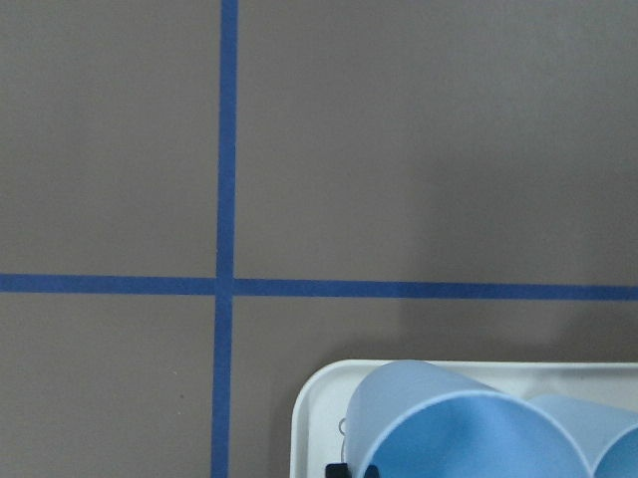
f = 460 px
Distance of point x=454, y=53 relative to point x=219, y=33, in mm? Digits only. 147
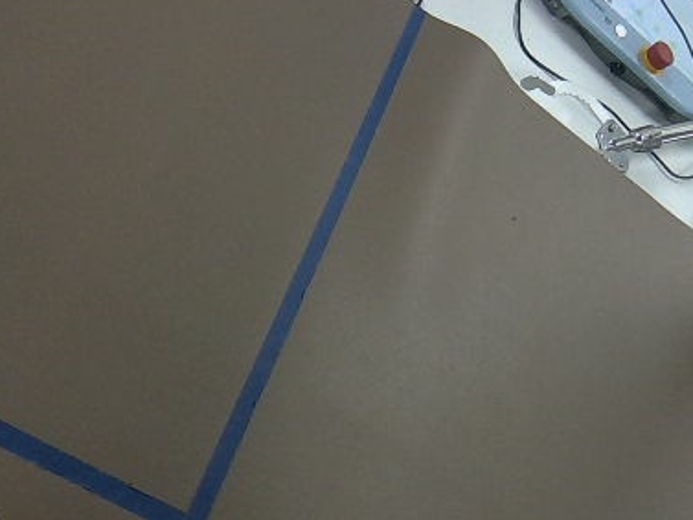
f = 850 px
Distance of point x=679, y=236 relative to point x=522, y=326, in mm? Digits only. 214
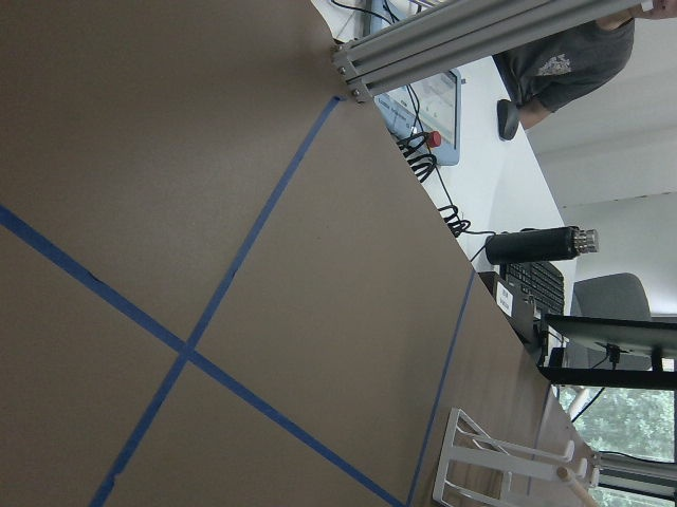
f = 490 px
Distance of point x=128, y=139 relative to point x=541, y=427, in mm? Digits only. 966
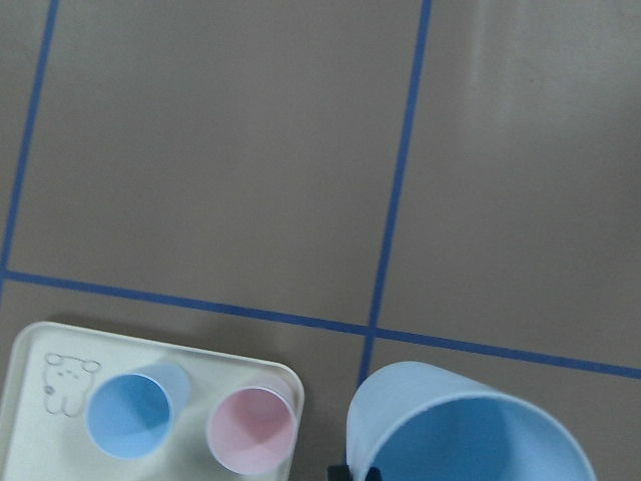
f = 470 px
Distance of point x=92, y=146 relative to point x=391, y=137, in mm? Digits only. 318
